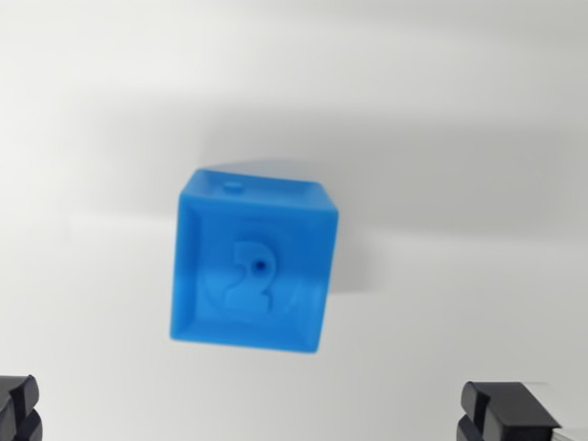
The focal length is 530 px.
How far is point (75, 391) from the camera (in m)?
0.255
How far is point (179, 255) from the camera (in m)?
0.181
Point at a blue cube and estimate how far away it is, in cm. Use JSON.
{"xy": [256, 240], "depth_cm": 18.2}
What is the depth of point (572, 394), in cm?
25.4
